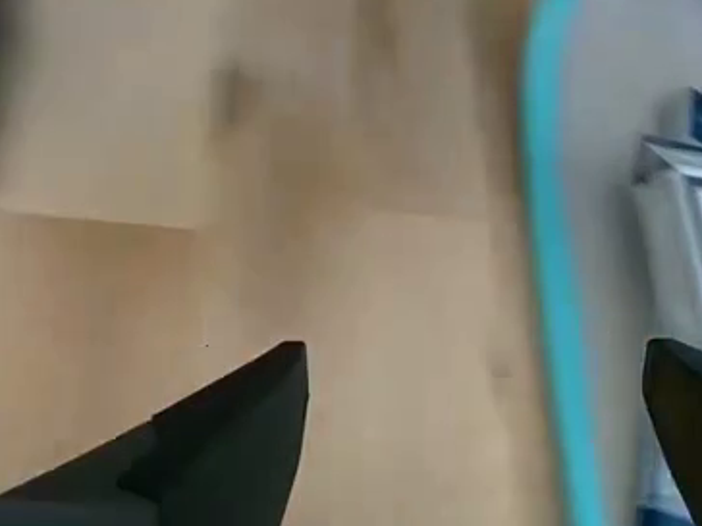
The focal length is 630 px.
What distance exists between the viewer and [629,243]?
214 mm

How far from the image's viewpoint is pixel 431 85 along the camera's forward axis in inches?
8.36

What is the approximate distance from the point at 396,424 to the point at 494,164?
9.5 centimetres

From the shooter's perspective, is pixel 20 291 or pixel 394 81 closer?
pixel 20 291

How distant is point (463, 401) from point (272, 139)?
0.093m

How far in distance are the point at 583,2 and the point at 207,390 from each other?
243 mm

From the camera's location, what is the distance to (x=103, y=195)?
165 millimetres

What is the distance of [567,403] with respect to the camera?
0.601ft

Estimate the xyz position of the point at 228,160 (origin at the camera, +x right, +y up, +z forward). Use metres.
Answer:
(-0.033, 0.028, 0.178)

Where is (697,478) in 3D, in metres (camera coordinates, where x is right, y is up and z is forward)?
(0.050, -0.031, 0.084)

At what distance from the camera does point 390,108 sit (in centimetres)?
20.3

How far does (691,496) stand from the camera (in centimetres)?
8.6

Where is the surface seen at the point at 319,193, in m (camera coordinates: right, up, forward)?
(-0.009, 0.020, 0.183)

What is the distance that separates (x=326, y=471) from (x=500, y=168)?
114 millimetres

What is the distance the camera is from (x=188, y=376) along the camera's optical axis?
0.155 m

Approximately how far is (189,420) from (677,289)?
16.7cm

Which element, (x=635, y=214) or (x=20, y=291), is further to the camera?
(x=635, y=214)

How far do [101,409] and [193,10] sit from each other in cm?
11.8

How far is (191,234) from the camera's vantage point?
0.168 meters

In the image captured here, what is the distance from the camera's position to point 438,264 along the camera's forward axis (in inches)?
7.37

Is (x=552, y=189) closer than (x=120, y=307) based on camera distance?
No
